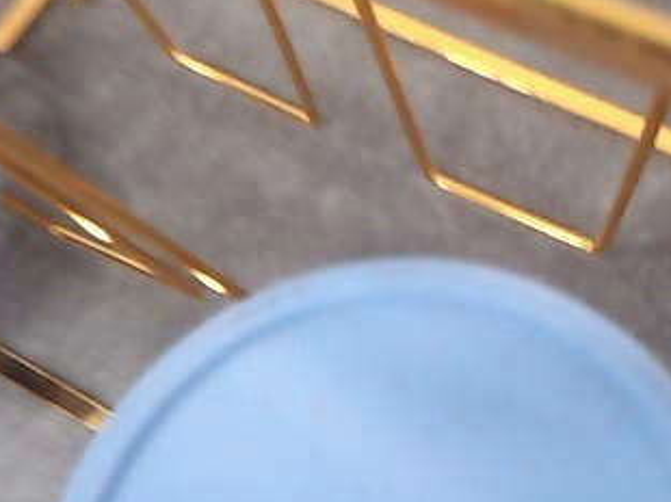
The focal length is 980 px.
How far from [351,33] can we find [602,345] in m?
0.194

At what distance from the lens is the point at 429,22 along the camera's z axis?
0.838 feet

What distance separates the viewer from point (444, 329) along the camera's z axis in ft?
0.271

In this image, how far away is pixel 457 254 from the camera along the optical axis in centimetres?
23.3

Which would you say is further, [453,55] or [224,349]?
[453,55]

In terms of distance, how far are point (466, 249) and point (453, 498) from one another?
0.522 feet

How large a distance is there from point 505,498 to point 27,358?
0.196 m

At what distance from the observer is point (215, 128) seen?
0.854 ft

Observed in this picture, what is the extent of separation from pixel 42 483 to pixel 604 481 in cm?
19.1

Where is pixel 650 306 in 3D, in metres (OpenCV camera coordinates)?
(0.072, 0.013, 0.218)

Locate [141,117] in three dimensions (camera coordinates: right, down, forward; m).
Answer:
(-0.050, -0.035, 0.266)

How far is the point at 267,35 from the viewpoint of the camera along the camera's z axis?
266 millimetres

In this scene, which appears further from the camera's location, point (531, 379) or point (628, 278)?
point (628, 278)

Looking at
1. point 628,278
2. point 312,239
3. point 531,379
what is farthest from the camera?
point 312,239

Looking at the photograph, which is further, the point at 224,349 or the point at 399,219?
the point at 399,219

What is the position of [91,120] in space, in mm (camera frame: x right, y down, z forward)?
(-63, -34, 269)

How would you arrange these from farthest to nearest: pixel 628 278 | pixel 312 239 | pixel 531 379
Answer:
pixel 312 239, pixel 628 278, pixel 531 379

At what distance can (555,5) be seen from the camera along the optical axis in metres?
0.062

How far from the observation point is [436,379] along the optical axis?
0.266ft

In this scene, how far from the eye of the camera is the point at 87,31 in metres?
0.279

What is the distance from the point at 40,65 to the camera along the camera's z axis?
0.279 m

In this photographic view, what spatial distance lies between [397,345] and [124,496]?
0.025 meters
